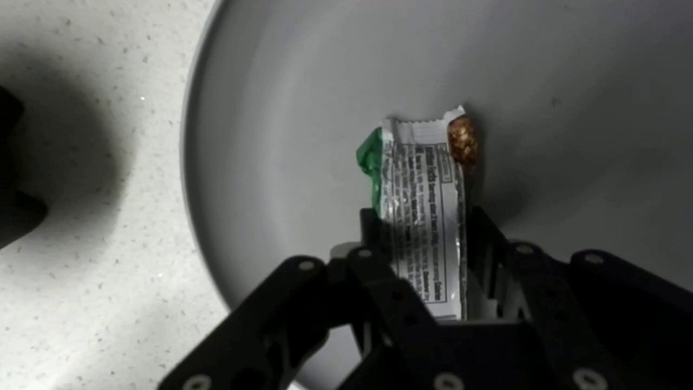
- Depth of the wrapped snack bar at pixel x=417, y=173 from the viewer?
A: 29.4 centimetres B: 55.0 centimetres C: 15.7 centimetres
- C
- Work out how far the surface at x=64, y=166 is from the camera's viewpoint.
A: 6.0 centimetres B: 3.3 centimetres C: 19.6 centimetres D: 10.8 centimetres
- C
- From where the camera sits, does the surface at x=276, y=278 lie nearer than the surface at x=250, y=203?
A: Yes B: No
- A
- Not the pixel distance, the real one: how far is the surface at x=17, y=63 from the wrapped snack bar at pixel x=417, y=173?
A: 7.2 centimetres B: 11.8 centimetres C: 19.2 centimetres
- C
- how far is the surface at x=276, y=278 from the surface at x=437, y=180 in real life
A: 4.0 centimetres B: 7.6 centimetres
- B
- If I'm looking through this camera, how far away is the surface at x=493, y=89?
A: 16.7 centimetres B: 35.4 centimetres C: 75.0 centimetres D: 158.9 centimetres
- A
